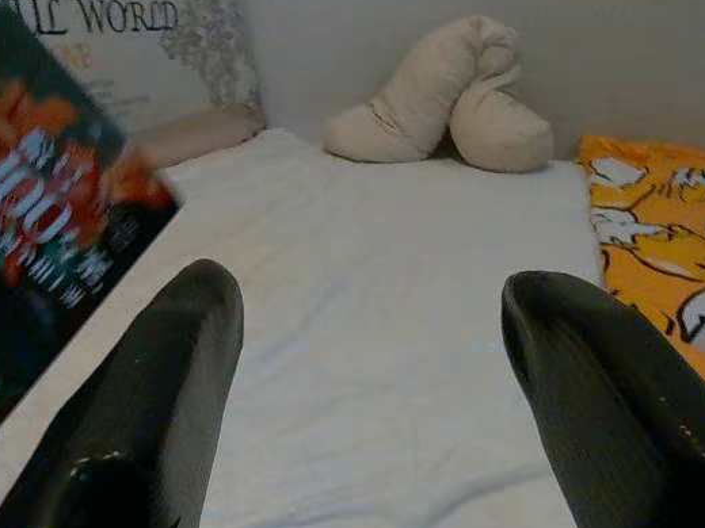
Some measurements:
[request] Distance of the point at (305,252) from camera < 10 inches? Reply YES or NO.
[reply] NO
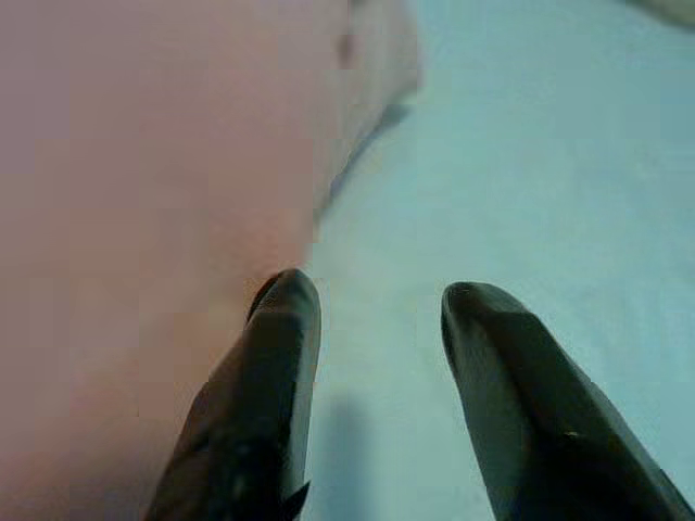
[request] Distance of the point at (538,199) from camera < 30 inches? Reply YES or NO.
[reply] YES
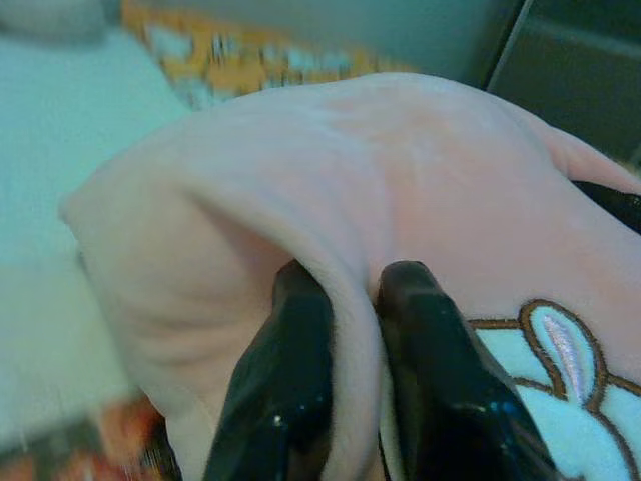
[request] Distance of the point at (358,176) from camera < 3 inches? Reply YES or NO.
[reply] NO
